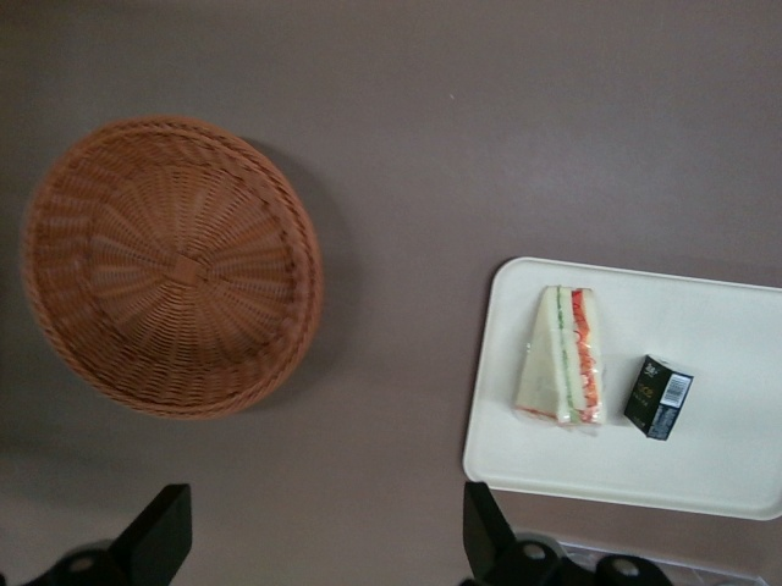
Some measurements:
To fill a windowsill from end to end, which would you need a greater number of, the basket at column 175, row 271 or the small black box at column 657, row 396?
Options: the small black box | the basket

the small black box

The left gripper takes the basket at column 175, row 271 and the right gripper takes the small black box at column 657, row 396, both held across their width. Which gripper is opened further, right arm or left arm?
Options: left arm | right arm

left arm

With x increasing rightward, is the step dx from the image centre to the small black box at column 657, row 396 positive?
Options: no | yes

yes

